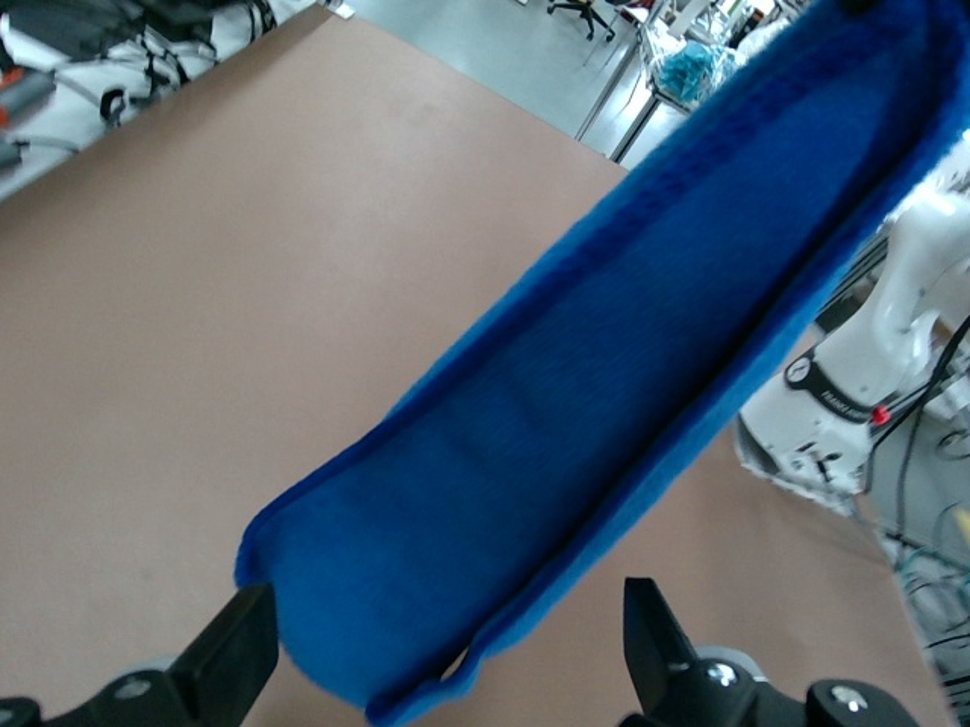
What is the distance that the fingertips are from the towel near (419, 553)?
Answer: roughly 1.5cm
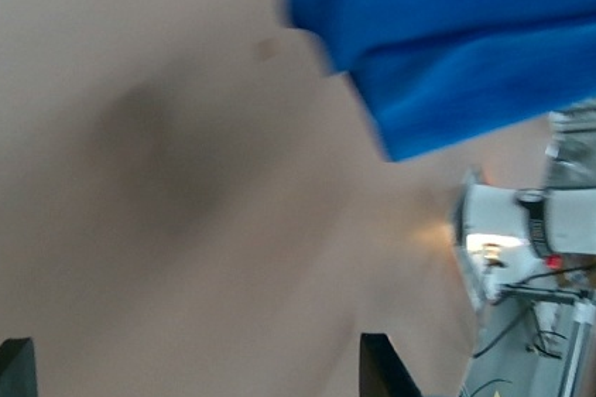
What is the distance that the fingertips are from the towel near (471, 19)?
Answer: roughly 26.1cm
